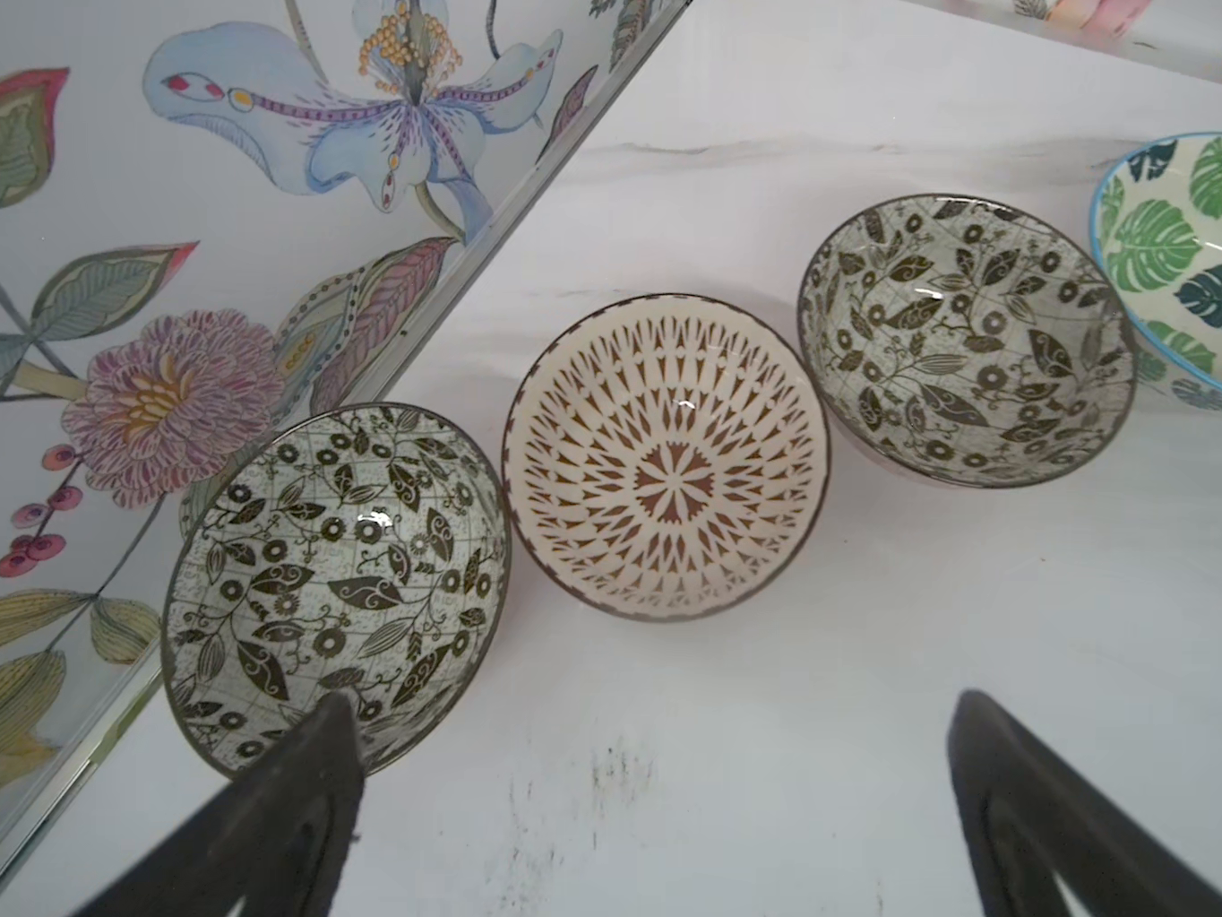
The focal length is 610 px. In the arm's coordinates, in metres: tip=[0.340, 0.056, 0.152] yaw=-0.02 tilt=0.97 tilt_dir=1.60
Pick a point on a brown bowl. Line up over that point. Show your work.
Brown bowl: at (663, 462)
Where the gripper would land: (686, 733)
Error right in the picture ~ -0.007 m
Error up in the picture ~ 0.095 m
Picture right, in the arm's axes = (cos(yaw), sin(yaw)) = (cos(-0.02), sin(-0.02)) = (1.000, -0.020)
Picture up, in the arm's axes = (-sin(yaw), cos(yaw)) = (0.020, 1.000)
Move = error right * picture right + error up * picture up = -0.007 * (1.000, -0.020) + 0.095 * (0.020, 1.000) = (-0.005, 0.095) m
New position = tip + move = (0.340, 0.056) + (-0.005, 0.095) = (0.335, 0.151) m
Distance to move = sqrt((-0.005)**2 + 0.095**2) = 0.095 m
Already lined up (within 0.02 m)? 0.095 >= 0.02, so no
